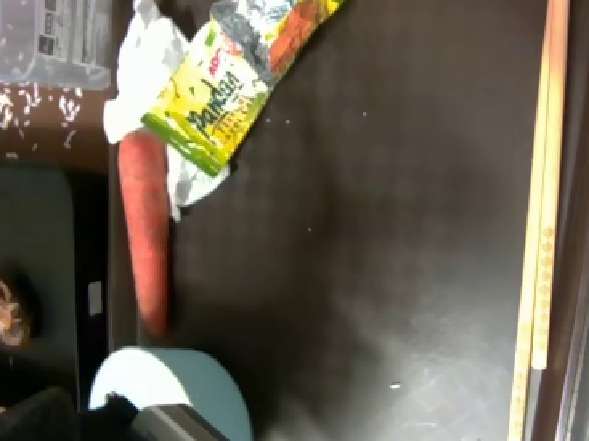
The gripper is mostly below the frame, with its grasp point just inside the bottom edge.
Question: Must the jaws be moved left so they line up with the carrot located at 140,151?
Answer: yes

